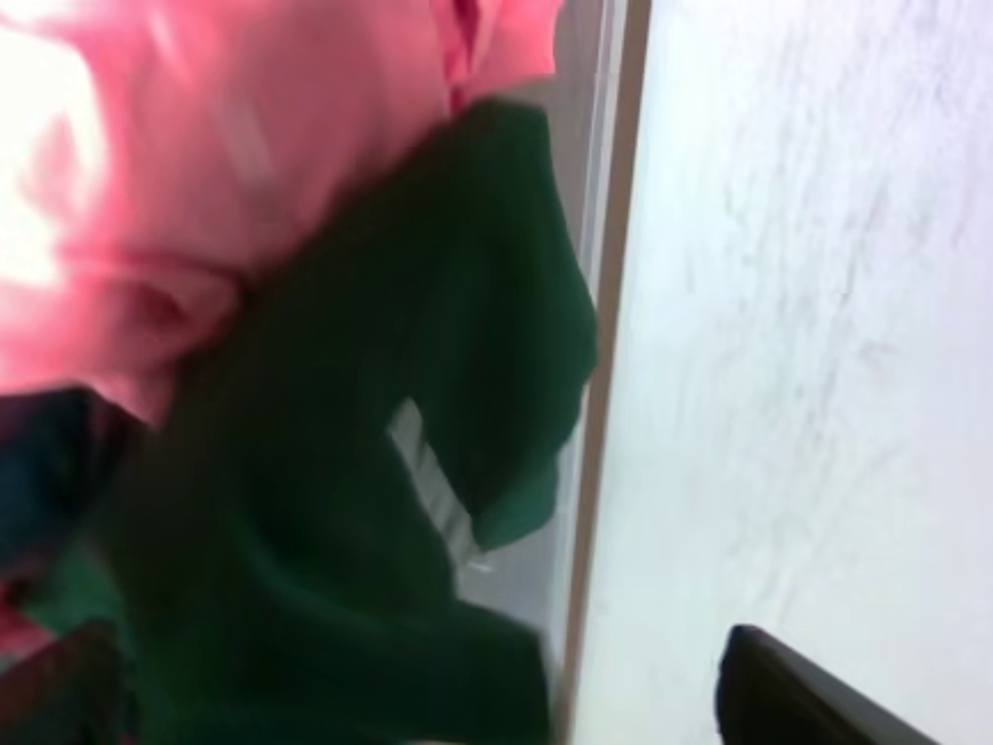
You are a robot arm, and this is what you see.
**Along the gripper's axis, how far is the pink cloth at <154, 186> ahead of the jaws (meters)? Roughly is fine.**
0.09

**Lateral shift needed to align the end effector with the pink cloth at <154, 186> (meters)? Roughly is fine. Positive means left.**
0.06

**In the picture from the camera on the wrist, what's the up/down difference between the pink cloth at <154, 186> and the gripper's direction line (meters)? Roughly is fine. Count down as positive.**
-0.05

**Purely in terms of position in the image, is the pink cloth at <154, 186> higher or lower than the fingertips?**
higher

